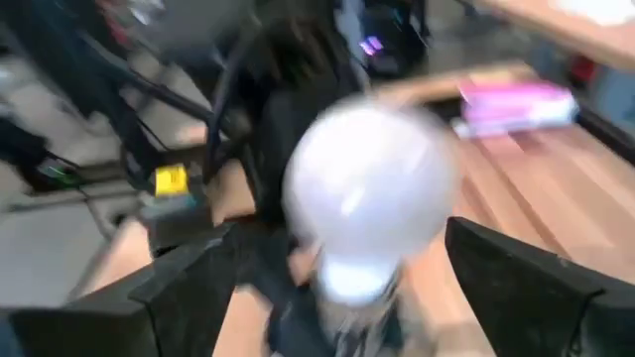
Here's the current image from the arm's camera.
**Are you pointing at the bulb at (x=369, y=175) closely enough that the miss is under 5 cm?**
yes

